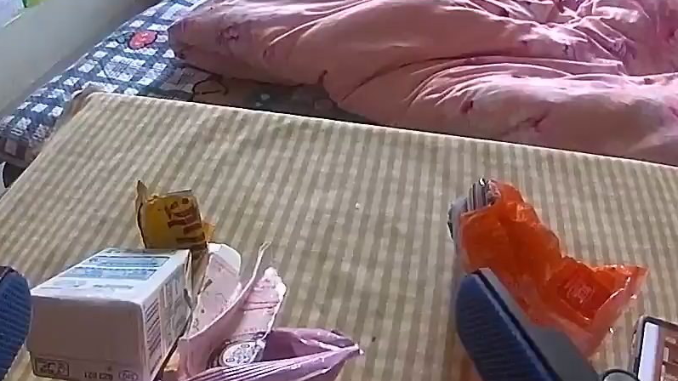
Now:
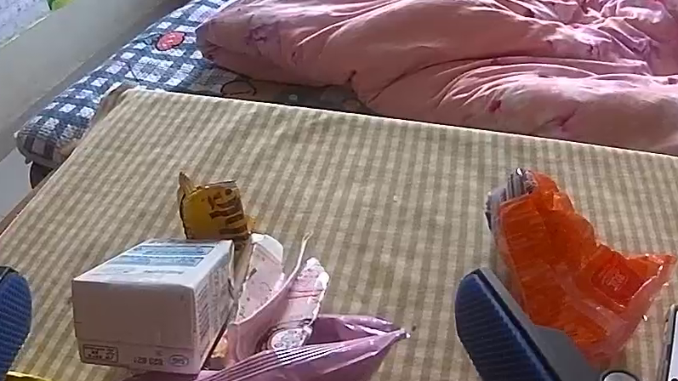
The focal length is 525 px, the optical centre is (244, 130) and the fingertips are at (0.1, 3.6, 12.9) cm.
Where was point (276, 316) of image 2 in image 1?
[230, 329]
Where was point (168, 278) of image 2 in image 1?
[117, 293]
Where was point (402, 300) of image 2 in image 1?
[362, 310]
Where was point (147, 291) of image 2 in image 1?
[95, 306]
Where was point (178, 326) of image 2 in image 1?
[126, 342]
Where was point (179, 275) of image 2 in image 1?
[129, 289]
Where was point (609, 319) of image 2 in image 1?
[574, 332]
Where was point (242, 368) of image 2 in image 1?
out of view
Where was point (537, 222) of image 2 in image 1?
[499, 233]
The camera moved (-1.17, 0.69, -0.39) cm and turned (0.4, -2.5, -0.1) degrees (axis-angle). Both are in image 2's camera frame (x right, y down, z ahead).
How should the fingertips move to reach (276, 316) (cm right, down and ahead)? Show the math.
Same point in image 1: (230, 329)
Lens distortion: too large to triangulate
Estimated depth ≈ 23.9 cm
Right of the camera ≈ 1.6 cm
Down from the camera ≈ 8.9 cm
From the fingertips = (right, down, depth) − fingertips = (1.6, 8.9, 23.9) − (0.1, 3.6, 12.9) = (1.5, 5.3, 11.0) cm
If I closed now, would that point be between the fingertips? no
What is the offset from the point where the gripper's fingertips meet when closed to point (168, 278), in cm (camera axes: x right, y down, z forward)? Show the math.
Same point in image 1: (117, 293)
Lens distortion: too large to triangulate
Estimated depth ≈ 20.0 cm
Right of the camera ≈ -3.0 cm
Down from the camera ≈ 5.9 cm
From the fingertips = (right, down, depth) − fingertips = (-3.0, 5.9, 20.0) − (0.1, 3.6, 12.9) = (-3.1, 2.3, 7.1) cm
If I closed now, would that point be between the fingertips? no
